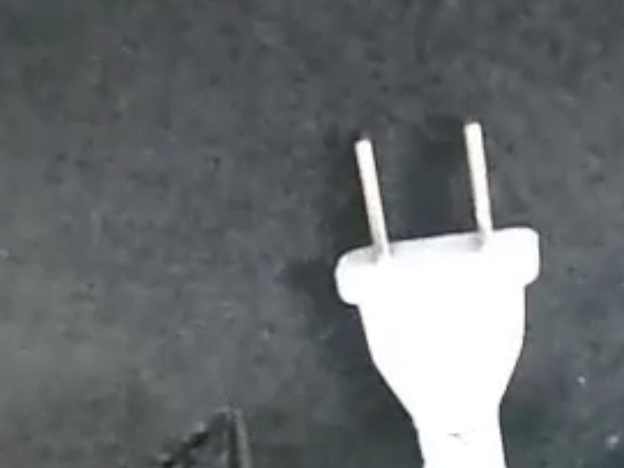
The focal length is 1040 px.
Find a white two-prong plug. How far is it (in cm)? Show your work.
Position in the image: (443, 298)
Edge pixels: (360, 313), (524, 331)
Apparent size = √((524 − 360)² + (331 − 313)²) = 165 px
Real size ≈ 2.1 cm
Depth = focal length × real size / apparent size = 1040 × 2.1 / 165 = 13.2 cm
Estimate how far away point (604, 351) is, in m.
0.147
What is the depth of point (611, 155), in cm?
13.4
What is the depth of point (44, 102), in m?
0.123
